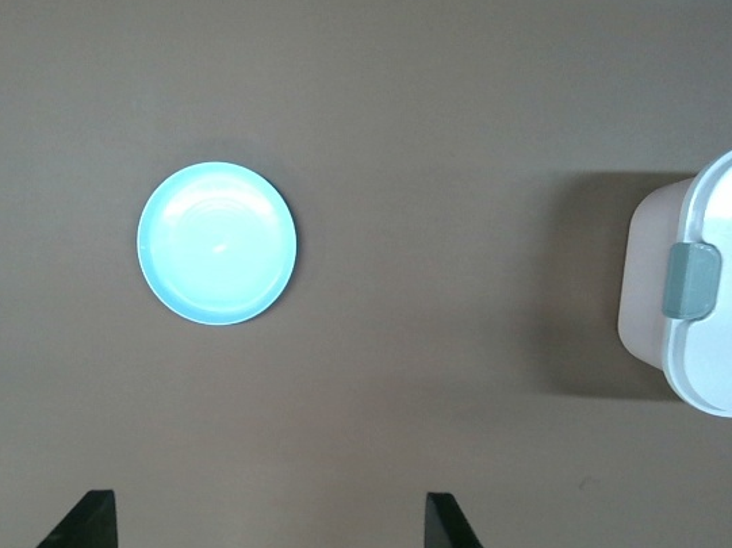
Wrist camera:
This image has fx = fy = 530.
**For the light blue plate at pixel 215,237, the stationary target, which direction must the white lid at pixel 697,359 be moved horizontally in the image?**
left

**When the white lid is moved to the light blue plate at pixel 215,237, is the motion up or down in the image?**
up

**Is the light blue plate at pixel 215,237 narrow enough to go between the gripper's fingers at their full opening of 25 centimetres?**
yes

